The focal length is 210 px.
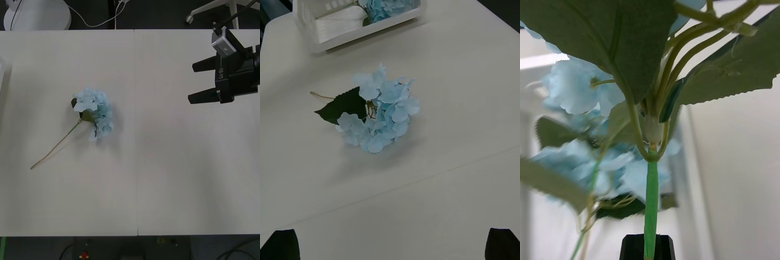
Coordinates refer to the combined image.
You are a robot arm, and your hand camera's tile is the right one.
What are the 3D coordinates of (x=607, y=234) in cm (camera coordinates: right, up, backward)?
(-5.9, -14.5, -28.7)

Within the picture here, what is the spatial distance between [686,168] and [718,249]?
0.123 m

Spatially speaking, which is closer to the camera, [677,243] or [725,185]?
[677,243]

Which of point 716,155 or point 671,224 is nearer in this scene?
point 671,224

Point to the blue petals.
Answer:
(574, 83)

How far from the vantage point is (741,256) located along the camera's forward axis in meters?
0.281

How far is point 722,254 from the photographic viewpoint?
283 mm

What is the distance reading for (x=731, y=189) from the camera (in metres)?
0.305

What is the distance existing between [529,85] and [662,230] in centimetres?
25.5

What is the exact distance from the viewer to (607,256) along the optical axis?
280 millimetres

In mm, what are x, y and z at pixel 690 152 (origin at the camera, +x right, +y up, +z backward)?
(53, -29, -282)

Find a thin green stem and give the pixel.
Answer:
[650, 200]

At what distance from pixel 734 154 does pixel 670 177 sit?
0.104m

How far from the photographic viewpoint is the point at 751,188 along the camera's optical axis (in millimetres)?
304

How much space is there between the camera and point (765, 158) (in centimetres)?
31.4

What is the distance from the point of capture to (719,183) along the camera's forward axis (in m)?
0.308

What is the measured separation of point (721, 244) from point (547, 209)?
0.249m

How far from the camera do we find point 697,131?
330 mm
